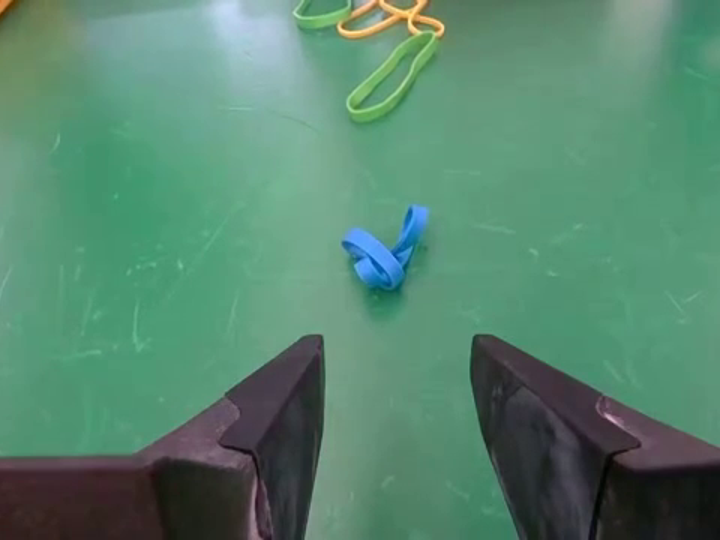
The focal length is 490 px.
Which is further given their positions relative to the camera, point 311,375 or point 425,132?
point 425,132

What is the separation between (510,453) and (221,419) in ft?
0.166

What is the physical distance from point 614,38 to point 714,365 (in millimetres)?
200

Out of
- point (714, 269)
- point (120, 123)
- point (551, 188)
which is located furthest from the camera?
point (120, 123)

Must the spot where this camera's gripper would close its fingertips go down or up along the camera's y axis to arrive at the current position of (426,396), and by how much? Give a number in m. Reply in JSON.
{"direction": "down", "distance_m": 0.021}

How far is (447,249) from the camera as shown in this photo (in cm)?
19.2

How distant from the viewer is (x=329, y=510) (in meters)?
0.139

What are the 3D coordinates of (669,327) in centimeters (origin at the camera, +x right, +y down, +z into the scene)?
(10.3, 1.9, 16.2)

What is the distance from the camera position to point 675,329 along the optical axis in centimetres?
16.1

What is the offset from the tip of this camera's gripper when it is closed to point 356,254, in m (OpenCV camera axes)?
(-0.010, -0.026, 0.070)

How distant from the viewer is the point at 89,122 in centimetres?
27.8

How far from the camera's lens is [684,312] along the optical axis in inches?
6.49

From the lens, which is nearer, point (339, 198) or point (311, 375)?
point (311, 375)

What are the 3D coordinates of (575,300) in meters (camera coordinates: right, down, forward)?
(0.076, 0.011, 0.172)

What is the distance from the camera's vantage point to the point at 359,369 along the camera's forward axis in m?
0.165

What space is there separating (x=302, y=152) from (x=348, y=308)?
3.79 inches

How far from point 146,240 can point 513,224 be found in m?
0.158

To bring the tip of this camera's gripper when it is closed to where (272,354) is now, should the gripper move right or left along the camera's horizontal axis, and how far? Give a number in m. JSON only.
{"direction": "left", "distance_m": 0.040}

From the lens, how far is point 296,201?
218 millimetres

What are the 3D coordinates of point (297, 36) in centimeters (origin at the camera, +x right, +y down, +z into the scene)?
(-4.0, -15.0, 31.1)

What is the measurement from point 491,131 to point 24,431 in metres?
0.227

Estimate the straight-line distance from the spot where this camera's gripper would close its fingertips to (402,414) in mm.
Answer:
51

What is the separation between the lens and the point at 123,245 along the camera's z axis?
214 millimetres

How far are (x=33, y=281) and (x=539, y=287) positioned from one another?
0.209 meters

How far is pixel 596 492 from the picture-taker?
0.061 metres

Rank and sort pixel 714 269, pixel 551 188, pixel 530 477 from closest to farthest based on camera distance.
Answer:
pixel 530 477 → pixel 714 269 → pixel 551 188

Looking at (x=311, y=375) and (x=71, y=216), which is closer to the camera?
(x=311, y=375)
